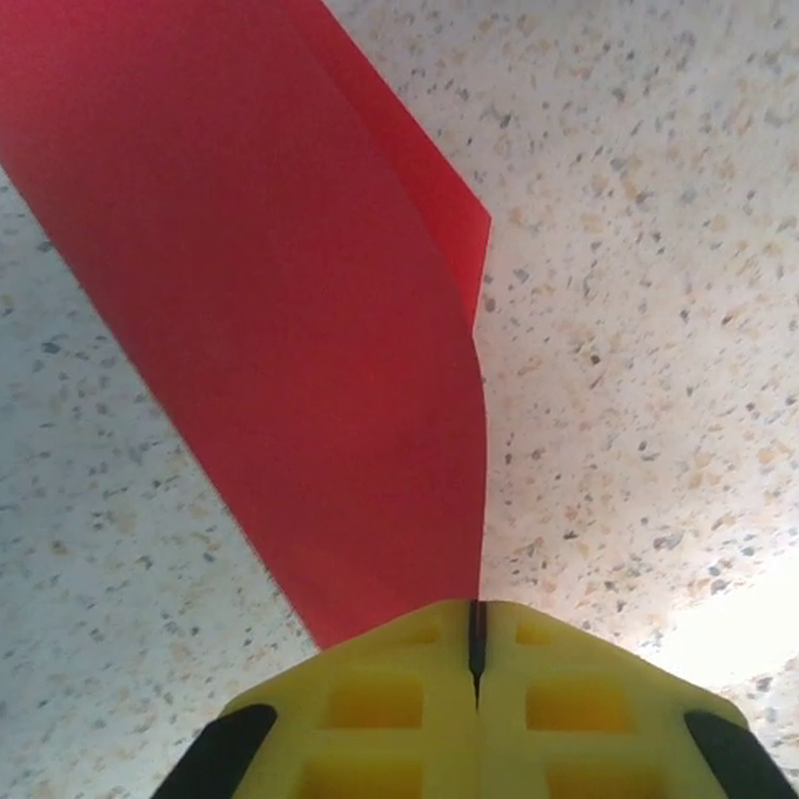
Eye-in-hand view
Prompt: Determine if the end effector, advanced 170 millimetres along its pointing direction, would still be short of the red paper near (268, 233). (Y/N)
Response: N

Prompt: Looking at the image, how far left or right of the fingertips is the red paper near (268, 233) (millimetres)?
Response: left: 52 millimetres

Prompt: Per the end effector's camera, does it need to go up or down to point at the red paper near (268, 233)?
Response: up

